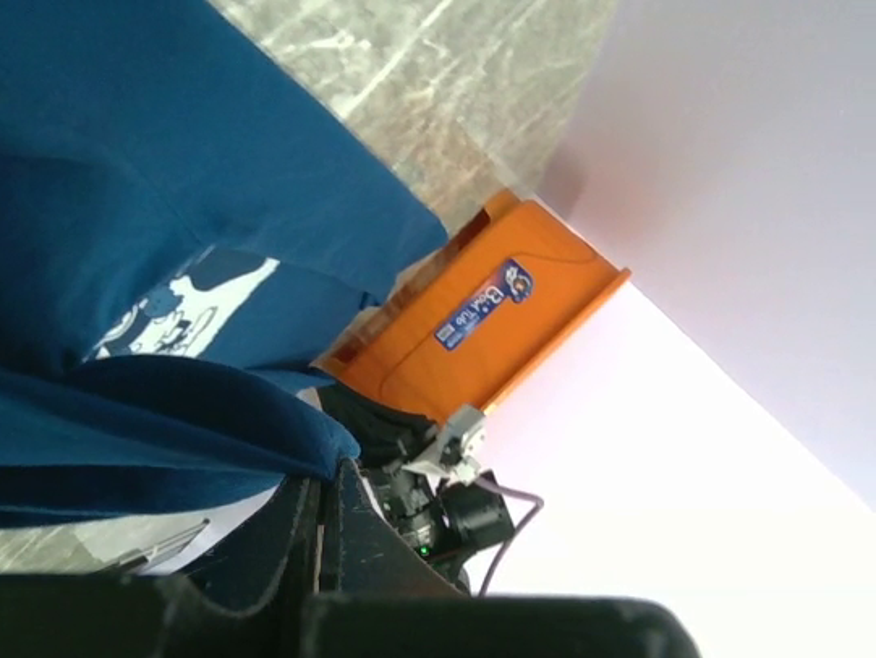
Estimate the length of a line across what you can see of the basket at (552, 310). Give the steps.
True span ≈ 14.8 cm
Opposite edges: (438, 273), (524, 377)
Span in pixels = √((524 − 438)² + (377 − 273)²) = 135 px
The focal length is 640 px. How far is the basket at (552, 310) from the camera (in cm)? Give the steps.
Distance = focal length × true span / span in pixels = 640 × 14.8 / 135 = 70.2 cm
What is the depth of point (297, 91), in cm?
24.8
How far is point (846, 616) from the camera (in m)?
0.86
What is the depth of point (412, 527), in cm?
62.9
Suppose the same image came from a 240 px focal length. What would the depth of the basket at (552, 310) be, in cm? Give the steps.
Distance = focal length × true span / span in pixels = 240 × 14.8 / 135 = 26.3 cm
